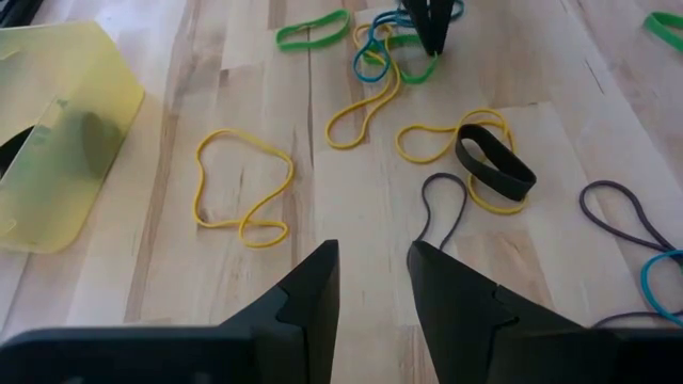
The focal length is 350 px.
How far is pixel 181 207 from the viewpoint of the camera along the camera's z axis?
258 mm

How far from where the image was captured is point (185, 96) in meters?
0.32

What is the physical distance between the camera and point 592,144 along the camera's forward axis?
22.3cm

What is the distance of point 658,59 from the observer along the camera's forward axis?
243 mm

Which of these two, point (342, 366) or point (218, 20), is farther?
point (218, 20)

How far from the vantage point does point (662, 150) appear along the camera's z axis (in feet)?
0.70

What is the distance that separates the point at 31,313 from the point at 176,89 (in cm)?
20.9

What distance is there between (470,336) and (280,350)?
1.62 inches

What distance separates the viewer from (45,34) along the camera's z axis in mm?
291

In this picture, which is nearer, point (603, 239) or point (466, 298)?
point (466, 298)

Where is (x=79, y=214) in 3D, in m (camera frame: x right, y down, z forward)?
(-0.205, 0.015, 0.265)

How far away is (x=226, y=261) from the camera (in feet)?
0.76

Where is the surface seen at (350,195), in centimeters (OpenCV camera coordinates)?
(0.4, 0.0, 23.7)

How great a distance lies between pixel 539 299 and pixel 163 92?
1.129 feet

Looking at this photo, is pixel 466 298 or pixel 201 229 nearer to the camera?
pixel 466 298

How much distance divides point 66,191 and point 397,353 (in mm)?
259

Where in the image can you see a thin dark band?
(443, 203)

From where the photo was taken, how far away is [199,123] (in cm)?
29.6
